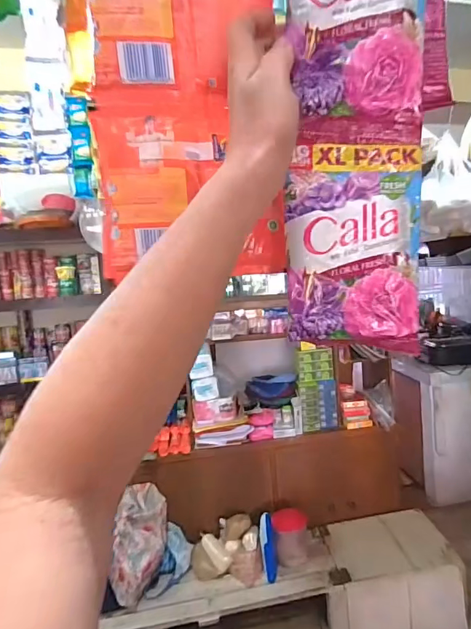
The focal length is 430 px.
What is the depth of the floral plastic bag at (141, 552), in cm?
161.0
